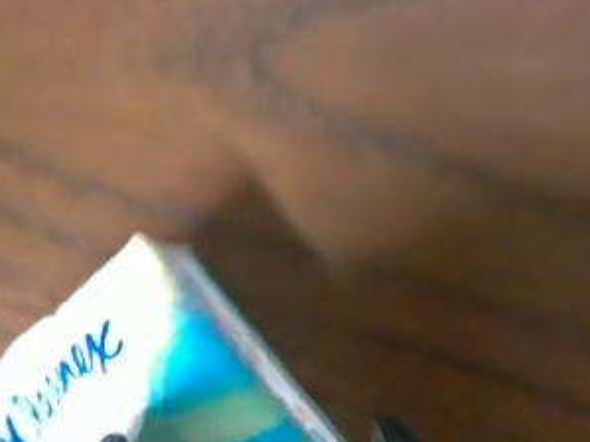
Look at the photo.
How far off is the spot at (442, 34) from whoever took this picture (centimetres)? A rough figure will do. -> roughly 12cm
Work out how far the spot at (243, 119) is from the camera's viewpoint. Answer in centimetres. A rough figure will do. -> roughly 13cm
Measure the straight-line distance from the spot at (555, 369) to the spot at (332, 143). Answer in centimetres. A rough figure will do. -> roughly 6cm
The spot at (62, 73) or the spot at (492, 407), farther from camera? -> the spot at (62, 73)
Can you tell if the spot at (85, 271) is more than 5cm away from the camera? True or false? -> true
